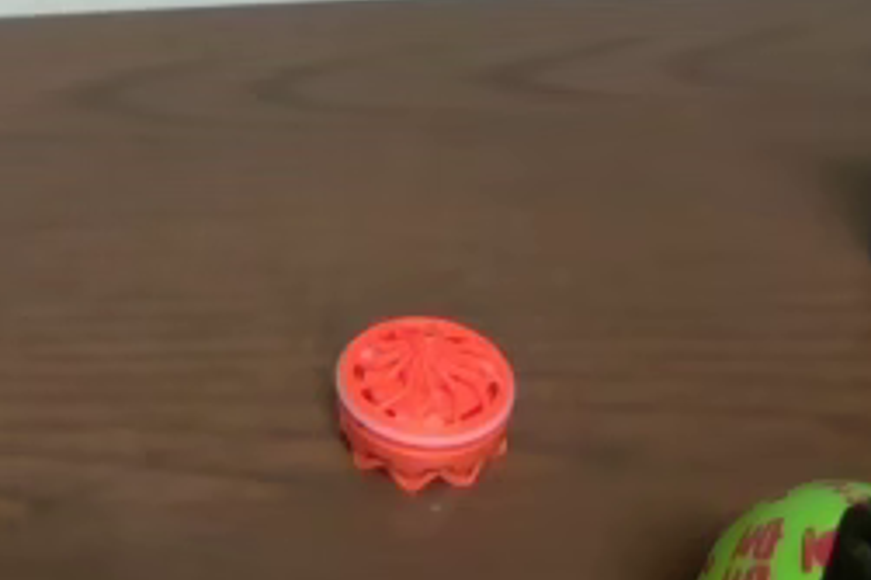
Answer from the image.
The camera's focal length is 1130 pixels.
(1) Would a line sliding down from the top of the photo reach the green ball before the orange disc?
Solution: No
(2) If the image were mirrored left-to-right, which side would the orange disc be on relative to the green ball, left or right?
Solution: Right
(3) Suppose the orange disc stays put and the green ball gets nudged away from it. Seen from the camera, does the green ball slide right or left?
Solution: Right
